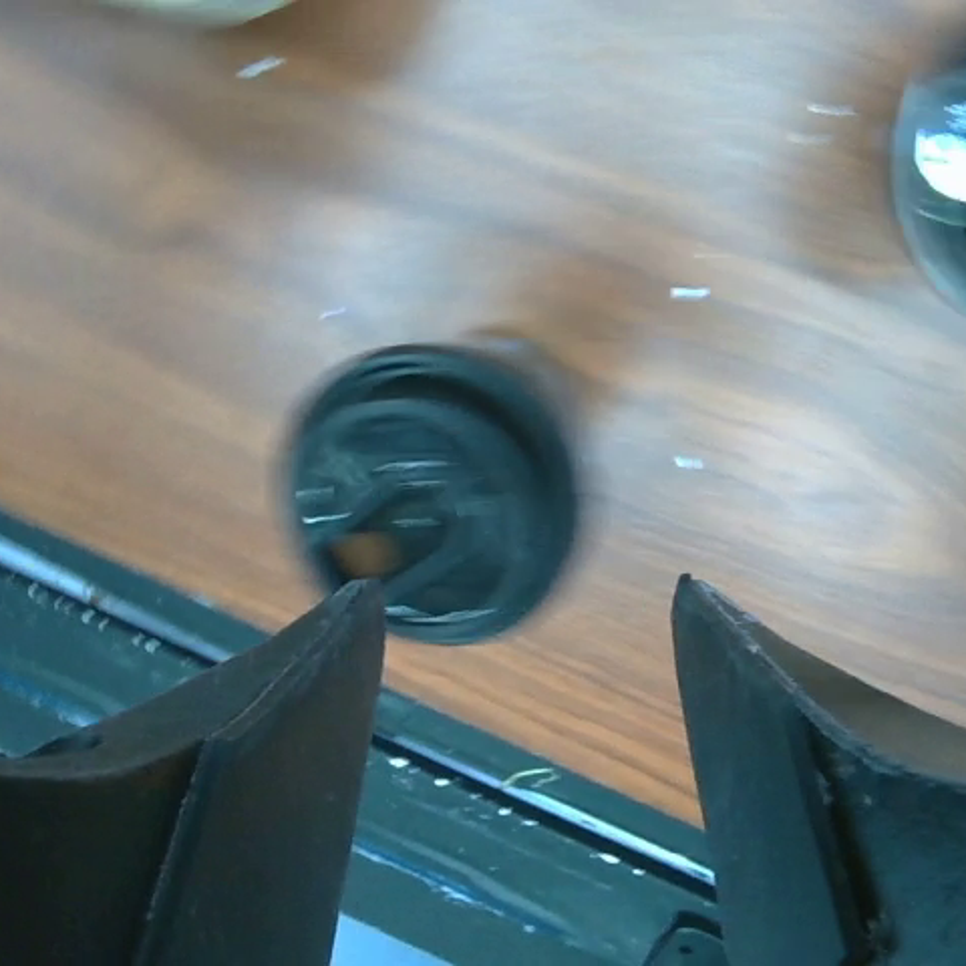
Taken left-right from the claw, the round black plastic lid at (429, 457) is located 1 inch left.
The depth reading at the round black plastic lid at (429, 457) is 8 inches.
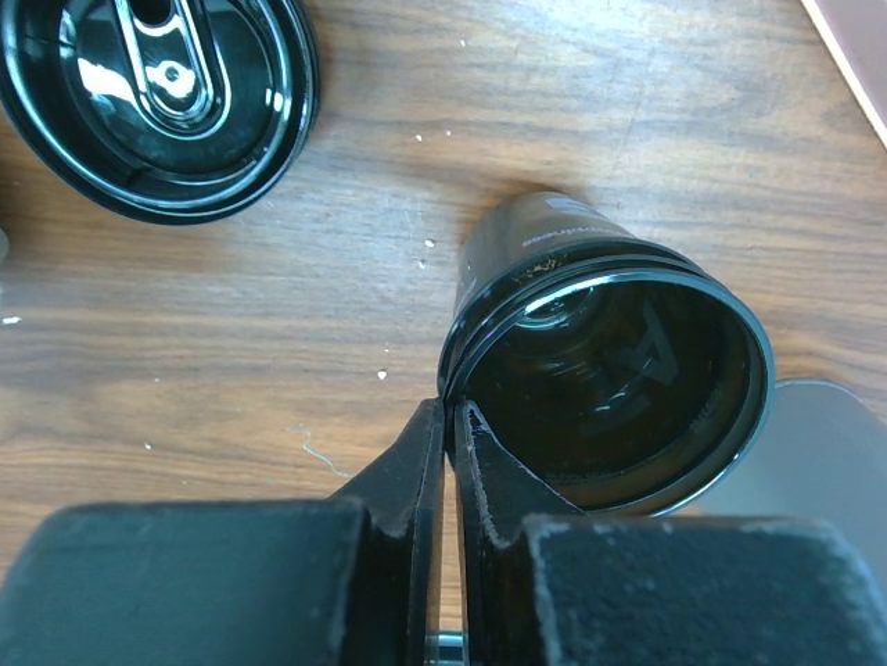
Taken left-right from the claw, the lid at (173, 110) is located 4 inches left.
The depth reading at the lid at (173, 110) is 7 inches.
